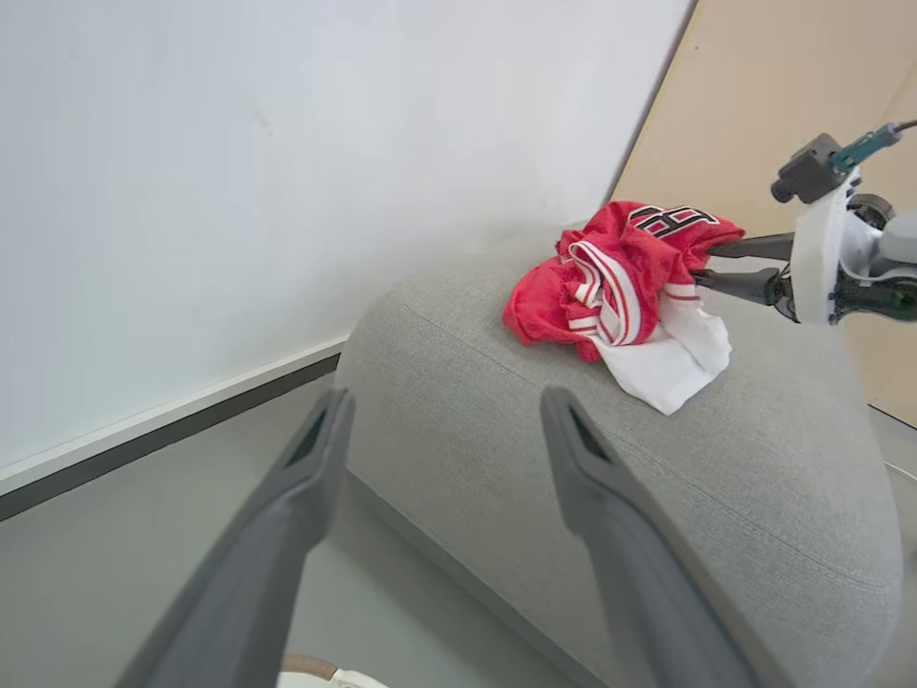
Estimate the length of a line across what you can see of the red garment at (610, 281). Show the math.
Actual span ≈ 20.6 cm
Edges: (522, 341), (709, 215)
Span in pixels = √((709 − 522)² + (341 − 215)²) = 225 px
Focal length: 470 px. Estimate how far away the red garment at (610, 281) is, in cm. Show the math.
Distance from the camera = focal length × actual span / span in pixels = 470 × 20.6 / 225 = 43.0 cm
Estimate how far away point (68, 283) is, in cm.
44.5
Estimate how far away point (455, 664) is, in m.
0.52
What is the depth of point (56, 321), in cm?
45.4
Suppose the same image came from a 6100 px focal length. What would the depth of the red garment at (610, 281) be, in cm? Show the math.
Distance from the camera = focal length × actual span / span in pixels = 6100 × 20.6 / 225 = 558.5 cm
